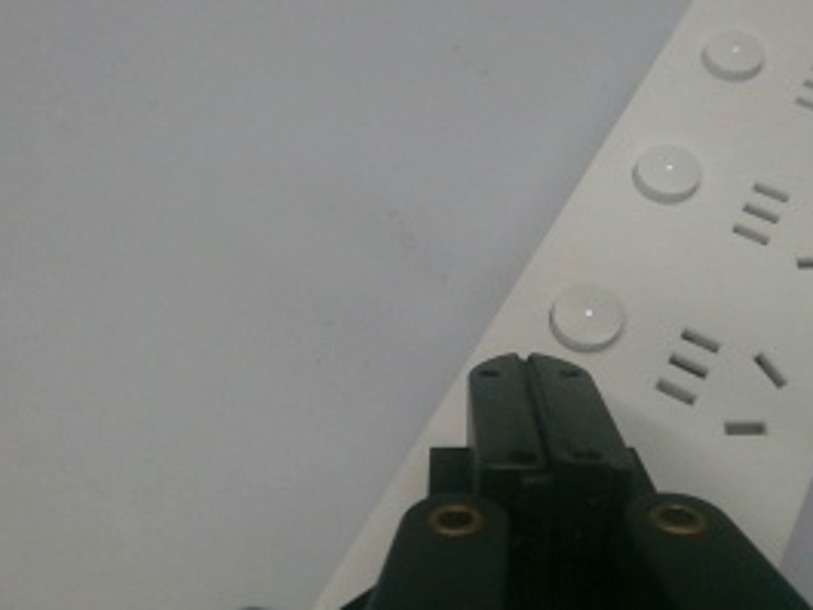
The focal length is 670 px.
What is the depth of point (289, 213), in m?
0.20
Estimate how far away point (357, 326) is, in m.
0.18
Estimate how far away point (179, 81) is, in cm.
22.1
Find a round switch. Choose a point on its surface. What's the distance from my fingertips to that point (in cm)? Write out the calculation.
Where the fingertips would meet: at (503, 406), depth ≈ 11.2 cm
Round switch: at (587, 317), depth ≈ 14.3 cm
Forward = object depth - fingertip depth = 14.3 - 11.2 = 3.1 cm
Right of the fingertips ≈ 2.1 cm
Down from the fingertips ≈ -1.7 cm
Distance = √(forward² + right² + down²) = √(3.1² + 2.1² + (-1.7)²) = 4.1 cm
